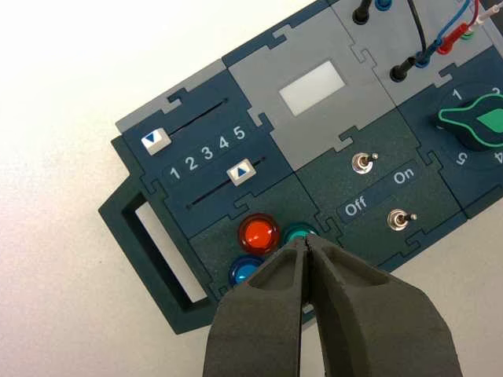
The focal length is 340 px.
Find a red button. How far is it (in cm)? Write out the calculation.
Pixel: (259, 229)
Edge pixels: (238, 234), (279, 234)
Size in pixels = 279 - 238 = 41 px
Real size ≈ 3.1 cm
Depth = focal length × real size / size in pixels = 340 × 3.1 / 41 = 25.7 cm
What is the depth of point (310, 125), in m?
0.274
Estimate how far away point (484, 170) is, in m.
0.277
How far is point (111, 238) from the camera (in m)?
0.346
